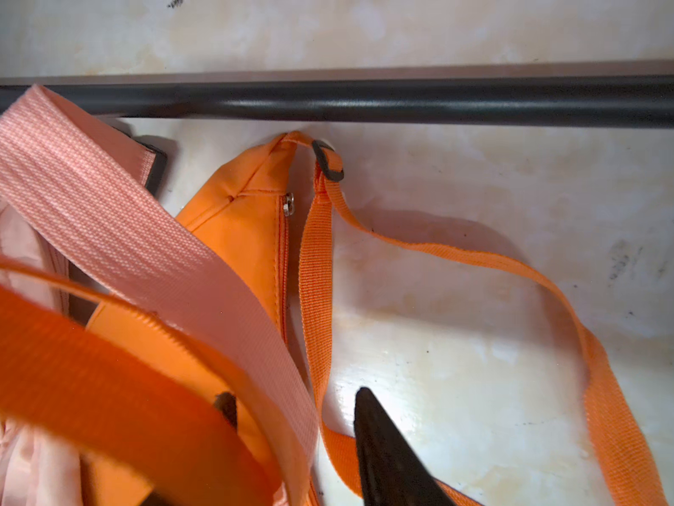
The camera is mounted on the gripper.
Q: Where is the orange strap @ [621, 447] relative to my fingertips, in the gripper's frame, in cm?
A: right by 14.2, down by 4.6, forward by 1.7
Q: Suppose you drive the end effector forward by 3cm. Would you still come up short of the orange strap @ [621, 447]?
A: No.
